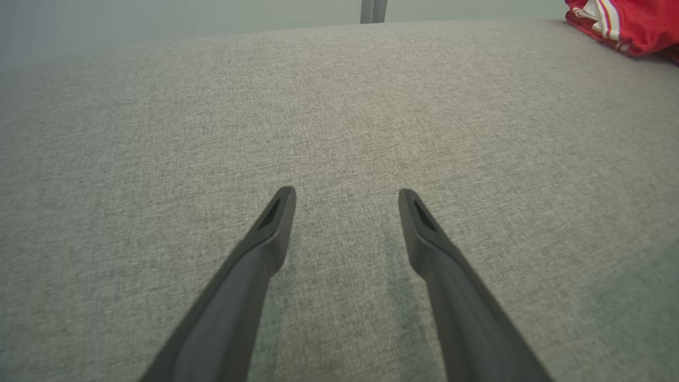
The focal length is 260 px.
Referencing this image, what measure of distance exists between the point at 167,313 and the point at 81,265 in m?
0.049

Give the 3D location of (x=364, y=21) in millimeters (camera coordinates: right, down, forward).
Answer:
(62, -377, 602)

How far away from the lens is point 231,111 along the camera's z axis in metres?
0.172

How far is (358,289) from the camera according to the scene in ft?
0.347

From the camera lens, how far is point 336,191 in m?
0.134

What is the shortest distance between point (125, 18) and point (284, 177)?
0.582 m

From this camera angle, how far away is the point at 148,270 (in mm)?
107

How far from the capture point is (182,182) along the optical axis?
0.135m

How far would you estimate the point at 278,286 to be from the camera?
106mm

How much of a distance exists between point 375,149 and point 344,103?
49 mm

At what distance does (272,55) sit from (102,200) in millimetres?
170

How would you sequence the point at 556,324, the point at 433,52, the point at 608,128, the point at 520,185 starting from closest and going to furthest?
the point at 556,324 < the point at 520,185 < the point at 608,128 < the point at 433,52

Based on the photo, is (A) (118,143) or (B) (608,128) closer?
(A) (118,143)

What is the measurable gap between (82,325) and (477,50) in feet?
1.098

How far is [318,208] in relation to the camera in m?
0.128

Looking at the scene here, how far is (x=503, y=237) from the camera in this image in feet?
0.398

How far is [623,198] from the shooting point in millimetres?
138

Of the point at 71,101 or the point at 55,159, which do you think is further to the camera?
the point at 71,101

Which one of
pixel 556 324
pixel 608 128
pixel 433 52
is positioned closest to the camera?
pixel 556 324

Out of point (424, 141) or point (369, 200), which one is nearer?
point (369, 200)

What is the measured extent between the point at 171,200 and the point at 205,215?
0.85 inches

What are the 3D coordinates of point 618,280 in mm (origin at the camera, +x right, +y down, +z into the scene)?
(130, 46, 111)

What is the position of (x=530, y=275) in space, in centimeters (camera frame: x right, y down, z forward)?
(8.5, 4.2, 11.1)
